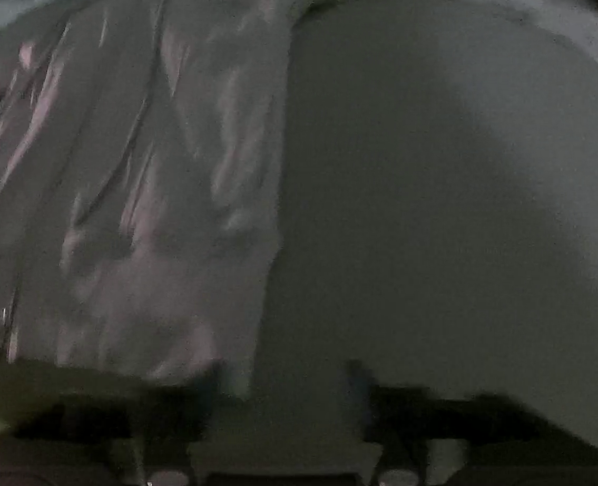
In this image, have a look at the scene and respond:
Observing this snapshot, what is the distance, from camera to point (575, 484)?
43 mm

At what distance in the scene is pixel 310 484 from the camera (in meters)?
0.054

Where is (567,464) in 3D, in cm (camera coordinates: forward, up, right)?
(4.9, -3.8, 4.9)

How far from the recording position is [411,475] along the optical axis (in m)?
0.054

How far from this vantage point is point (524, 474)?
0.162 feet

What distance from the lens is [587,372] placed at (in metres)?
0.183

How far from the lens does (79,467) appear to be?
5.0 centimetres

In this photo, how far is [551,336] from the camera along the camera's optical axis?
19.8 centimetres

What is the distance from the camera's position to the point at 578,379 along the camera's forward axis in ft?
0.597
